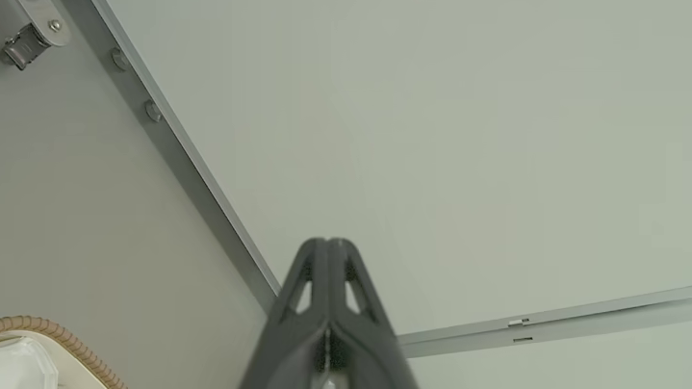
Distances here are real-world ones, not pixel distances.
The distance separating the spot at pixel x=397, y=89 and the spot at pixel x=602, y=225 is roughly 38cm.
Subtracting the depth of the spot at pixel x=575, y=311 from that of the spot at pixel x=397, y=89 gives -17cm.
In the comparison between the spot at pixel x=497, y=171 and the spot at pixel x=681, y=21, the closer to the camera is the spot at pixel x=681, y=21.
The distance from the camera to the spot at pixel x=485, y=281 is 82cm.
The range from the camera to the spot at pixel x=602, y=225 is 74cm.
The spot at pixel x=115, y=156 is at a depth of 68cm.
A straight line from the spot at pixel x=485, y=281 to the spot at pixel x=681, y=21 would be 45cm long.
